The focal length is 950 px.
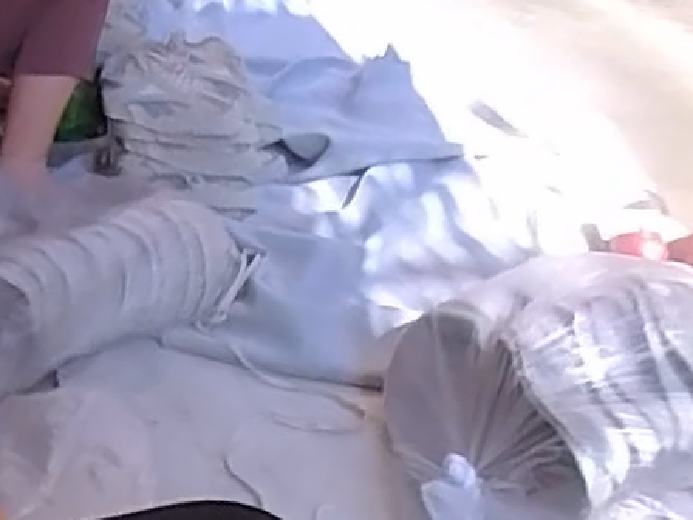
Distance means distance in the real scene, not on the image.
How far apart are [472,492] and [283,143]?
2.703 ft

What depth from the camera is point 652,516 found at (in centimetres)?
86.8

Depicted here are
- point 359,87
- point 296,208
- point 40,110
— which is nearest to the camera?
point 40,110

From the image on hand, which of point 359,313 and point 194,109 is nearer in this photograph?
point 359,313

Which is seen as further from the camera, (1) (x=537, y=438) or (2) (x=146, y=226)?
(2) (x=146, y=226)

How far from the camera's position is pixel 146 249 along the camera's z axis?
44.53 inches

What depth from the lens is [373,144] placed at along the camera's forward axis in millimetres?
1651

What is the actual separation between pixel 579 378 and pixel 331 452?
0.30m

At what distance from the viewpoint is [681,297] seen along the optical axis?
1036 mm

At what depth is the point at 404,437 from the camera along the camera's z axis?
1.05 m

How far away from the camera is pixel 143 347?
3.869 feet

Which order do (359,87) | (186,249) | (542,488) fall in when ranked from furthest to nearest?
(359,87)
(186,249)
(542,488)

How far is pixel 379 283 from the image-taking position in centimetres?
135.1

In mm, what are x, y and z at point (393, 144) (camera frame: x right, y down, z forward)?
(78, -200, 1675)

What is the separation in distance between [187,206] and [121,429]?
0.36 m

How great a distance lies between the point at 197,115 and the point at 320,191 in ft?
0.89

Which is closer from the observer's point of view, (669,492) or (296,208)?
(669,492)

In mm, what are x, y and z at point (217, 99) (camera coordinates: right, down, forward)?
(-197, -242, 1426)

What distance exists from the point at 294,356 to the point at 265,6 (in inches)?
50.57

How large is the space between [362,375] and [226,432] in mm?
177

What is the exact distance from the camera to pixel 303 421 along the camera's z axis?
3.667 feet

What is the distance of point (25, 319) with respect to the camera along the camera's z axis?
1.05 m

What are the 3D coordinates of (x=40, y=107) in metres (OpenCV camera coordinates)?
(-0.450, -0.225, 1.358)
